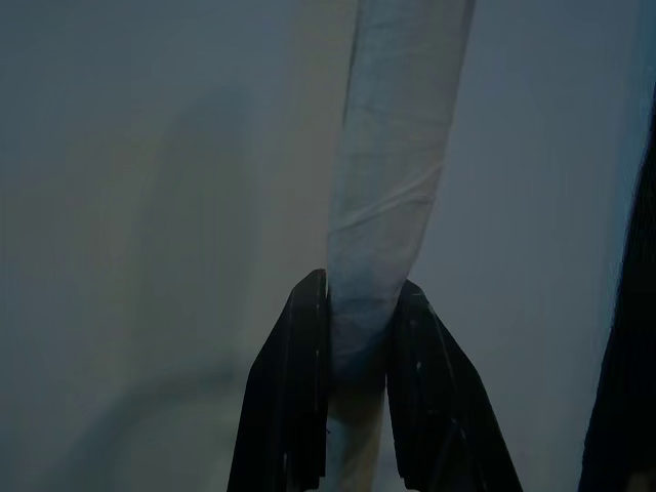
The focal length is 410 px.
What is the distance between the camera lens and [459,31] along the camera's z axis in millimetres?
72

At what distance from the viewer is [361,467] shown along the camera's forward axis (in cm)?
10.1

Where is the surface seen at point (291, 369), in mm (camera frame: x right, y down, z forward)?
(-6, 21, 71)

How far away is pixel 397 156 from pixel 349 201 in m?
0.014

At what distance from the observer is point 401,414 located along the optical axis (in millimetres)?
77

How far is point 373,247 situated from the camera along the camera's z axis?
7.8cm

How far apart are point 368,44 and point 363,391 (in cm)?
6.8

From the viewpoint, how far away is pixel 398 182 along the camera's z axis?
0.076 meters

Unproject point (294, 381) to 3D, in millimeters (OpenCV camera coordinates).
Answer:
(-6, 23, 70)

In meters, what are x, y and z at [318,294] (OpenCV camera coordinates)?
(-0.002, 0.010, 0.085)

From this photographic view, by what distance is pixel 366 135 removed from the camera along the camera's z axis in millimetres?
78

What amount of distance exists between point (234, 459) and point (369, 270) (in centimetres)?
4.0

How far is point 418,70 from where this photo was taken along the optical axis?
0.072m

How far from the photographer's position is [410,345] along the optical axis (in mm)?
75

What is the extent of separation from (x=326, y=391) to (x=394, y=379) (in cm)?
1.7

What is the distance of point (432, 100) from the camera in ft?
0.236
